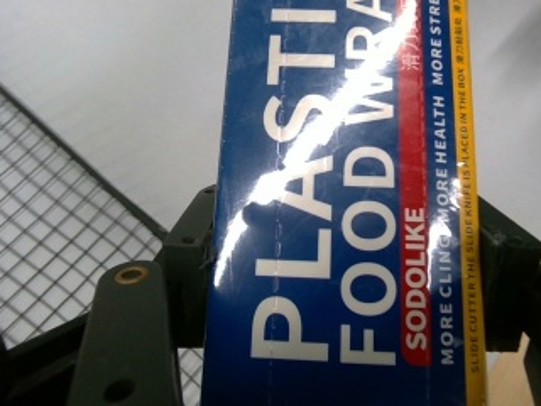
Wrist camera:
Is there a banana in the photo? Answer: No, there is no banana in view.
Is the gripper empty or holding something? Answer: Holding something
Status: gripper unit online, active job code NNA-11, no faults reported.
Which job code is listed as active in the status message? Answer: NNA-11
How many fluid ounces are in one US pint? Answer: One US pint contains 16 US fluid ounces.
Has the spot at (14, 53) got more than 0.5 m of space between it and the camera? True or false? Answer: False.
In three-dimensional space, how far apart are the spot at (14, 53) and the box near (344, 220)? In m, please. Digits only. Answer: 0.31
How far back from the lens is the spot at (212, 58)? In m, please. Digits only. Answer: 0.28
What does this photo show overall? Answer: A glossy blue package with large white lettering is held between the dark jaws of a gripper. It has red and yellow bands with smaller print, and light glares off its surface. Behind it are a pale surface and a dark wire grid at the left.
